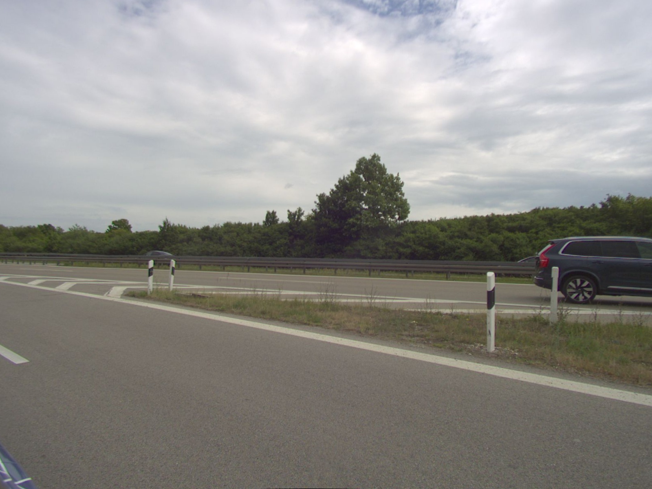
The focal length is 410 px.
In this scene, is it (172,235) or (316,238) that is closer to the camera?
(316,238)

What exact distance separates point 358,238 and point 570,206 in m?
20.6

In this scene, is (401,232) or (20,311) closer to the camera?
(20,311)

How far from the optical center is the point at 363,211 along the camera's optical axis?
43549 millimetres

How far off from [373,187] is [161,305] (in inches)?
1373

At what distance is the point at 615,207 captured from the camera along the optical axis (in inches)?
1436

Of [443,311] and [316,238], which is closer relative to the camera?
[443,311]

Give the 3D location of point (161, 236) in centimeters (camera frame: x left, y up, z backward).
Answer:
(2289, 108, -5587)

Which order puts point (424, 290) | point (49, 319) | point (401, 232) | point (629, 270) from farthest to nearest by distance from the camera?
point (401, 232), point (424, 290), point (629, 270), point (49, 319)

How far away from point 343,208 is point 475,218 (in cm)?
1347

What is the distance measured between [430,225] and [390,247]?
4.37 metres

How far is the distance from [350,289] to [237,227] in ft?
136

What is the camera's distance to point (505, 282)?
11585 millimetres

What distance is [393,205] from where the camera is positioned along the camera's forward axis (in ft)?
144

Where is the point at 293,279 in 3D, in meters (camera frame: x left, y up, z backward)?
(1.55, -1.63, -19.36)

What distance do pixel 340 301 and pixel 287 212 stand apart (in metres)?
39.7

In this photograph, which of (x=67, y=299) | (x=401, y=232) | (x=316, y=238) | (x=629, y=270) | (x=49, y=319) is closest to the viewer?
(x=49, y=319)

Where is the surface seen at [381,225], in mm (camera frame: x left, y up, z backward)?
(-6107, 2043, -44871)

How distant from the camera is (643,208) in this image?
35.9 meters

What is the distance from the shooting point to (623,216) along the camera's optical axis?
3625 cm

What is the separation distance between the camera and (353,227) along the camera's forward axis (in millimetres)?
43154

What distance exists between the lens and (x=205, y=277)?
20.4m

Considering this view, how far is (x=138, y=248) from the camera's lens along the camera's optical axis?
185 feet
